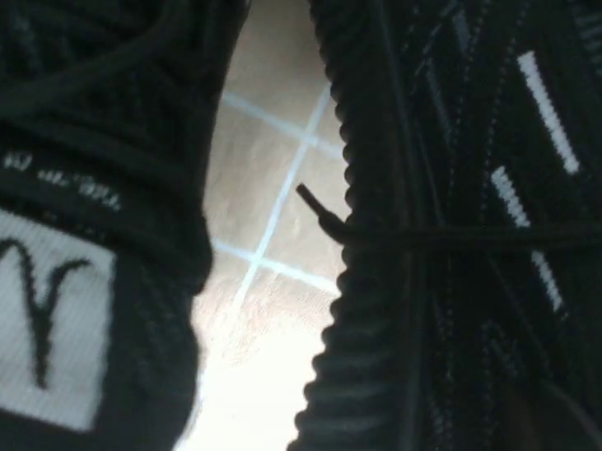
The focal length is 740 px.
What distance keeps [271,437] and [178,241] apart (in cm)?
15.2

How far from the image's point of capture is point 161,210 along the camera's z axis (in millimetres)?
106

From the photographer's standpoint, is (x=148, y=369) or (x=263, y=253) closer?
(x=148, y=369)

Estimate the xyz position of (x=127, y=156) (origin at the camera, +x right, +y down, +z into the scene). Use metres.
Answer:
(-0.024, -0.009, 0.102)

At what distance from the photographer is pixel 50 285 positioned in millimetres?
84

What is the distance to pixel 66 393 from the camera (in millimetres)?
79

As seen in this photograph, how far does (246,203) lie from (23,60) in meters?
0.126

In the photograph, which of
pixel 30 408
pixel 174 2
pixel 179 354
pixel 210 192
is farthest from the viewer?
pixel 210 192

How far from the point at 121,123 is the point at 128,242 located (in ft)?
0.062

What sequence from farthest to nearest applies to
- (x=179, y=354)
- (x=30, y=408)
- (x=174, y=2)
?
1. (x=174, y=2)
2. (x=179, y=354)
3. (x=30, y=408)

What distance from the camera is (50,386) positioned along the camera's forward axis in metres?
0.078

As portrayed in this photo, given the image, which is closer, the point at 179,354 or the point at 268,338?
the point at 179,354

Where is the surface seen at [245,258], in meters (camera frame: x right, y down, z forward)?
(-0.017, 0.010, 0.225)

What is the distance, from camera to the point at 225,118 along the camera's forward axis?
0.214 m

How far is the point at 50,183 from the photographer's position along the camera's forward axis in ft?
0.303

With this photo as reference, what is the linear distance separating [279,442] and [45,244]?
17.4cm

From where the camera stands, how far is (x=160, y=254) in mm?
100

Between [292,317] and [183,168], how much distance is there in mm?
131

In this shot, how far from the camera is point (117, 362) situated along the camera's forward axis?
3.38 inches

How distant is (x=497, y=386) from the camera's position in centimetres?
10.8

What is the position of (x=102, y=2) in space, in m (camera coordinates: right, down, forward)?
(-0.029, -0.032, 0.108)

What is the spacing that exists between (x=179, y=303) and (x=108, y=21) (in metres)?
0.043

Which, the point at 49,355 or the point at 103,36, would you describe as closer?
the point at 49,355
